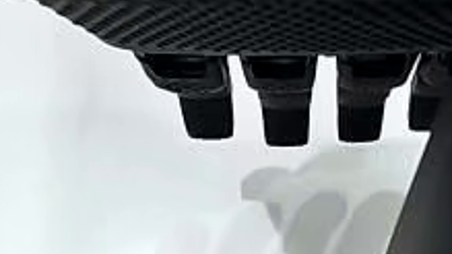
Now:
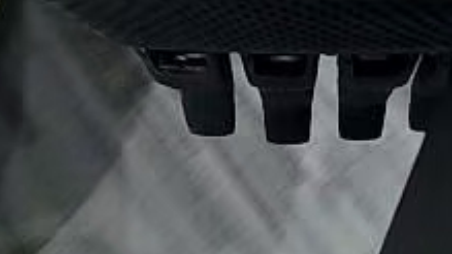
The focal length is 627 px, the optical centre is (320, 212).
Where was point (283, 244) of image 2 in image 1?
out of view
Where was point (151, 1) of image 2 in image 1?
on the gripper
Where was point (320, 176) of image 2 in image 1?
out of view
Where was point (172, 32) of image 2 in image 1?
on the gripper
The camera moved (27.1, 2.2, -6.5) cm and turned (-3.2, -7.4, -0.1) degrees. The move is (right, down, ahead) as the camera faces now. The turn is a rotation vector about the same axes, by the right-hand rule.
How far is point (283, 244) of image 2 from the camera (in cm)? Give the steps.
Same point in image 1: out of view, so can't triangulate
Estimated depth ≈ 67.0 cm
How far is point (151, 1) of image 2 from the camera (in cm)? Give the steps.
Same point in image 1: it moves with the camera, so can't triangulate
Estimated depth ≈ 7.3 cm
